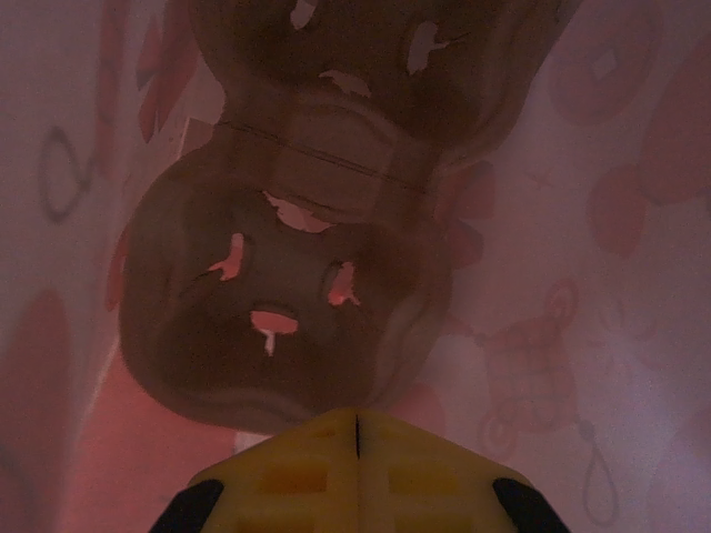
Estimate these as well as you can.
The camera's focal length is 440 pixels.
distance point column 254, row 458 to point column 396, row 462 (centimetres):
2.2
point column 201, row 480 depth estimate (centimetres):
6.3
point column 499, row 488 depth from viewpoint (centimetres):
6.0
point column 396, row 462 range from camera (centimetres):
6.9
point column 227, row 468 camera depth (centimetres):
6.6
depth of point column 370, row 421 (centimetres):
8.2
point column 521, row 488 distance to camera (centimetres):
6.1
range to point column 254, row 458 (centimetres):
6.9
